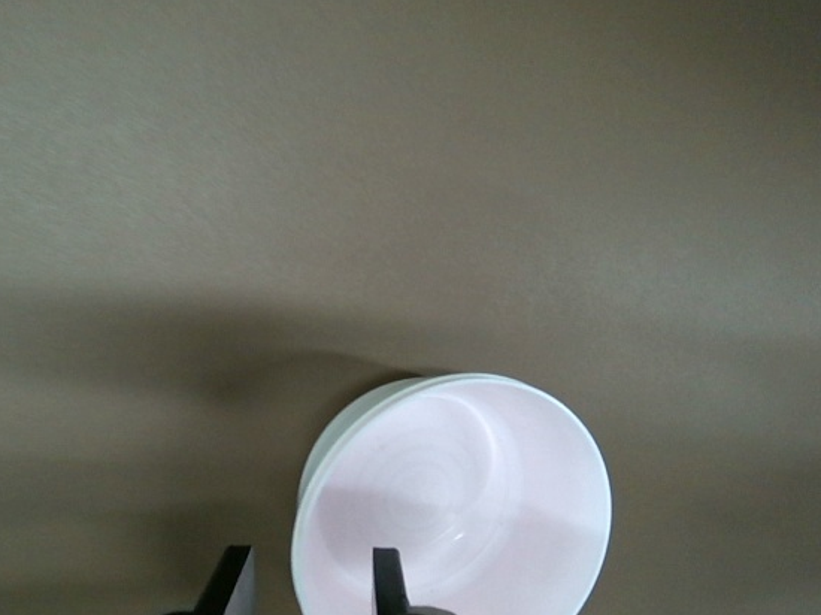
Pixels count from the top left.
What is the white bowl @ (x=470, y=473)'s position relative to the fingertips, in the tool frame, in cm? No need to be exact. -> 6 cm right, 1 cm up and 8 cm forward
